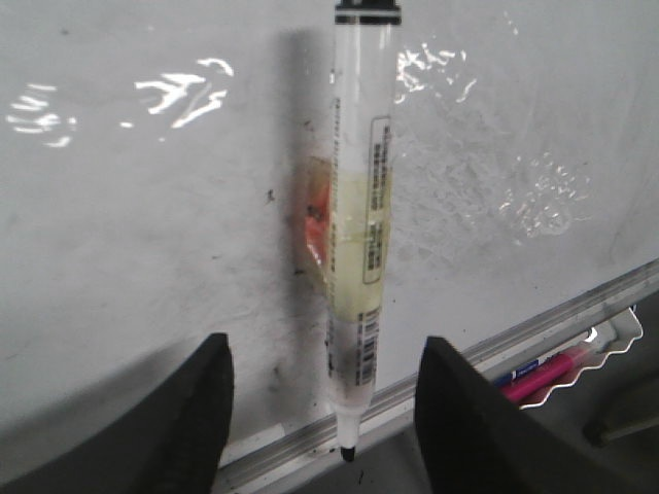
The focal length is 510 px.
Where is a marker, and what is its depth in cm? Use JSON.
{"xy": [367, 23], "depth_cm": 10.9}
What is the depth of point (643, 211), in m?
0.271
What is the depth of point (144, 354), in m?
0.137
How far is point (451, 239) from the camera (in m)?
0.192
